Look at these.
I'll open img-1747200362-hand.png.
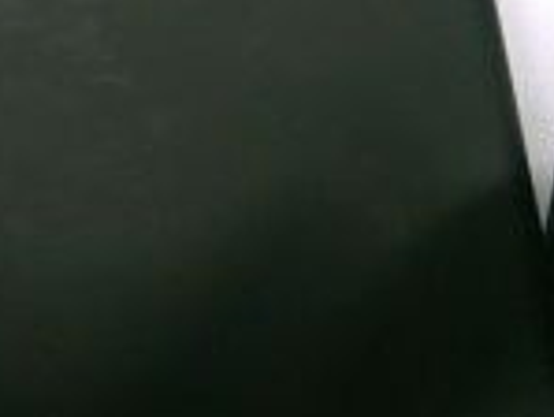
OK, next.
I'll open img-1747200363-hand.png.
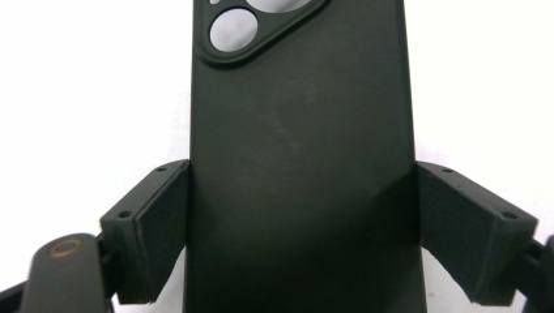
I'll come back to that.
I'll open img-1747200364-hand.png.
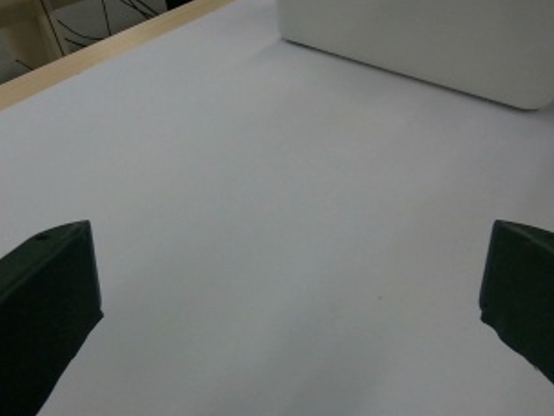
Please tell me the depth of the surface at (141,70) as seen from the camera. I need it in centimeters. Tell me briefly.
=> Somewhere near 39.0 cm.
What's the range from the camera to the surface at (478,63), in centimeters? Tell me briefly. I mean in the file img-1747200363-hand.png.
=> Estimated at 13.1 cm.
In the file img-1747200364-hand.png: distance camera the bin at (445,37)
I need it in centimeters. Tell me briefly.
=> 31.9 cm from the camera.
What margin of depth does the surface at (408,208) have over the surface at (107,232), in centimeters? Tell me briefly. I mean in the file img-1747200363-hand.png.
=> It's 2.7 cm deeper.
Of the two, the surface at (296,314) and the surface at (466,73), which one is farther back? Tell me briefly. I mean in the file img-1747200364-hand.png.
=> The surface at (466,73).
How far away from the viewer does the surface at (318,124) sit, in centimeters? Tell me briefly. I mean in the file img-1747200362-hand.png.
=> Its depth is about 8.7 cm.
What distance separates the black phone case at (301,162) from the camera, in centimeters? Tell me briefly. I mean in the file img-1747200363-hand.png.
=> Around 9.2 cm.
